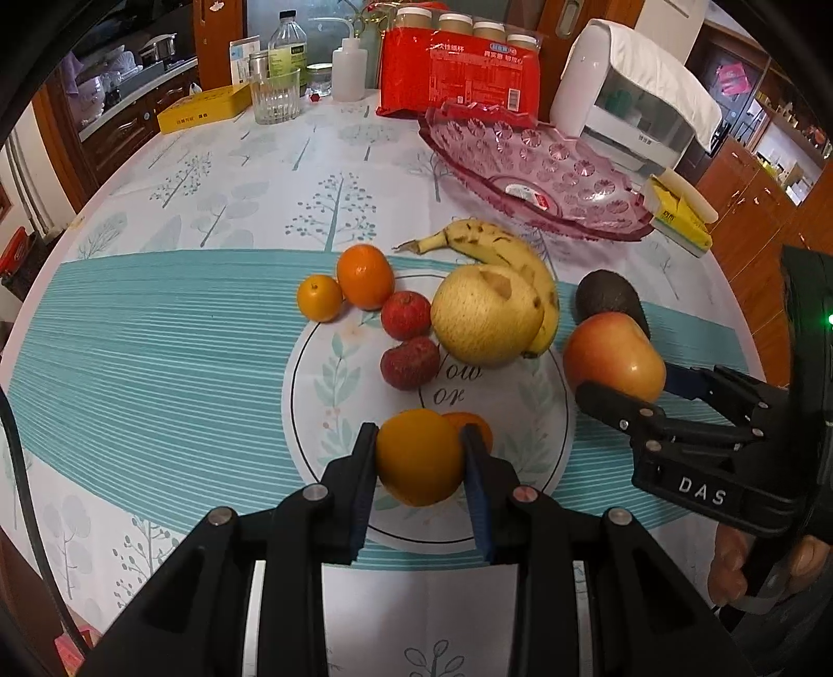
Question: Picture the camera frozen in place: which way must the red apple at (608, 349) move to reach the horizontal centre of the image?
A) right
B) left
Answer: B

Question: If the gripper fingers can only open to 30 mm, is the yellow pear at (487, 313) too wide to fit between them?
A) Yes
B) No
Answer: A

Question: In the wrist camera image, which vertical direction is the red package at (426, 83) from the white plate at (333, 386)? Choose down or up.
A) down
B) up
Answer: B

